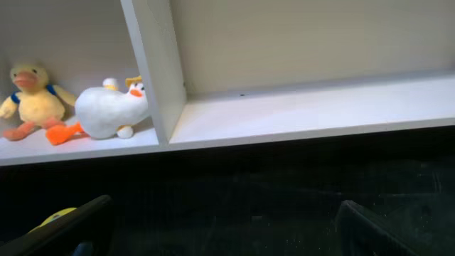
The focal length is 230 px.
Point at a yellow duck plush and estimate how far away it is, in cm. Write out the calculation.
Position in the image: (41, 109)
Edge pixels: (28, 133), (47, 73)
Size in pixels = √((47 − 28)² + (133 − 73)²) = 63 px
True size ≈ 11.1 cm
Distance = focal length × true size ÷ size in pixels = 230 × 11.1 ÷ 63 = 40.5 cm
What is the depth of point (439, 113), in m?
0.31
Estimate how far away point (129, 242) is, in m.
0.29
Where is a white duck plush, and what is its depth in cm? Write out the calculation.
Position in the image: (111, 110)
Edge pixels: (94, 87), (98, 137)
Size in pixels = √((98 − 94)² + (137 − 87)²) = 50 px
True size ≈ 7.3 cm
Distance = focal length × true size ÷ size in pixels = 230 × 7.3 ÷ 50 = 33.6 cm
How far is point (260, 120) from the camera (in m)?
0.35
